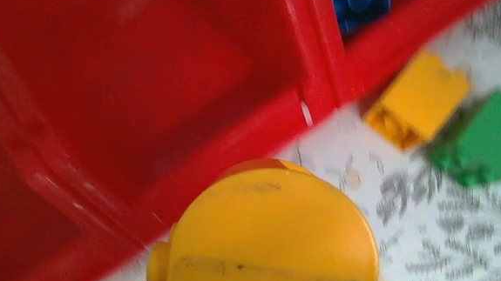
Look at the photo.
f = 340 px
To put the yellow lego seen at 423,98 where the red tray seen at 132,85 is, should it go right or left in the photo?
left
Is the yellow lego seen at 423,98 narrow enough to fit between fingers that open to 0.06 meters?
yes
